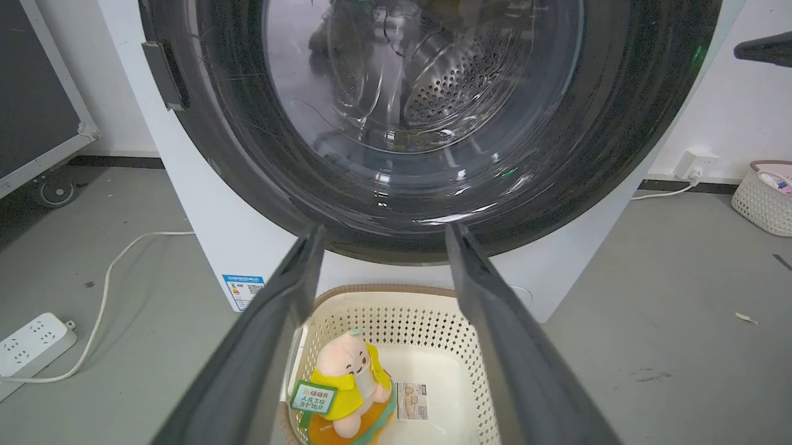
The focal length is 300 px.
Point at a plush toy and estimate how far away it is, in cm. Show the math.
Pixel: (348, 369)
Edge pixels: (329, 342), (364, 413)
Apparent span = sqrt((364 - 329)**2 + (413 - 342)**2) = 79 px
True span ~ 10.4 cm
Distance = focal length * true span / apparent span = 300 * 10.4 / 79 = 39.5 cm
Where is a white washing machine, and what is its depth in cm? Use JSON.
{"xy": [424, 90], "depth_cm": 35.7}
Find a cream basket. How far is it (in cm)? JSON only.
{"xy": [419, 331], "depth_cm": 53.2}
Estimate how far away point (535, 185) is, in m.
0.330
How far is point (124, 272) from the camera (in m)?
0.676
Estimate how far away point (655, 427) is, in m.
0.466
